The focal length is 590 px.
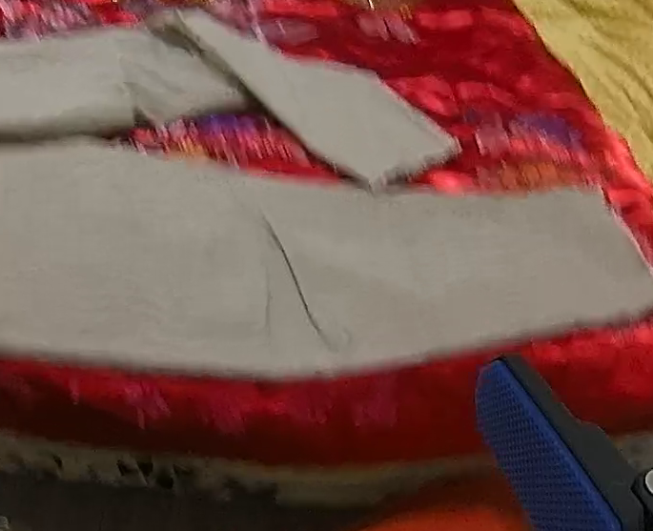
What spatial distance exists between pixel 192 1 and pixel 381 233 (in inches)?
19.57

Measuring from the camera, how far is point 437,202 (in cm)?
53.2

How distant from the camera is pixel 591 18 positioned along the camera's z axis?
89.6 cm

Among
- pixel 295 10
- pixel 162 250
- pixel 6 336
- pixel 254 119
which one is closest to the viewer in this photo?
pixel 6 336

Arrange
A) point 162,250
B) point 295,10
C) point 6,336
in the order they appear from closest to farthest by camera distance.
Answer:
point 6,336 < point 162,250 < point 295,10

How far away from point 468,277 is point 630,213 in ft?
0.740

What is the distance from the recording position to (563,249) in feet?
1.632

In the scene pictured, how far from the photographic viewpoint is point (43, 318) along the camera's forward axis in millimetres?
379

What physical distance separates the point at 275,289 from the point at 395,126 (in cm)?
25.5

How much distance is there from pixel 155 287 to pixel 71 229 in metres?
0.093

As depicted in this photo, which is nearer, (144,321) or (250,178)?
(144,321)

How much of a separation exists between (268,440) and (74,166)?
0.297m

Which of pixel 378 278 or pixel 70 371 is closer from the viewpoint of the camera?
pixel 70 371

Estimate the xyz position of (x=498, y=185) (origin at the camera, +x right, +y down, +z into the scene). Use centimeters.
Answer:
(17.3, -7.5, 56.3)

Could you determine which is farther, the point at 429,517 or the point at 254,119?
the point at 254,119

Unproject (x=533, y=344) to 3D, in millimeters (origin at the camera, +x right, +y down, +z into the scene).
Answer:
(159, 63, 427)

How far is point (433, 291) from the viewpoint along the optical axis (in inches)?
17.84

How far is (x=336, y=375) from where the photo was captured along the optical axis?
0.396 metres

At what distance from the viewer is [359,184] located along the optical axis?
1.764 feet

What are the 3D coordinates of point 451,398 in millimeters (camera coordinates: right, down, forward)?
(93, 98, 418)

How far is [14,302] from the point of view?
1.248 feet

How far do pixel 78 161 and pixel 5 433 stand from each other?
25.4 centimetres

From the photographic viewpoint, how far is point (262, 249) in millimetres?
468
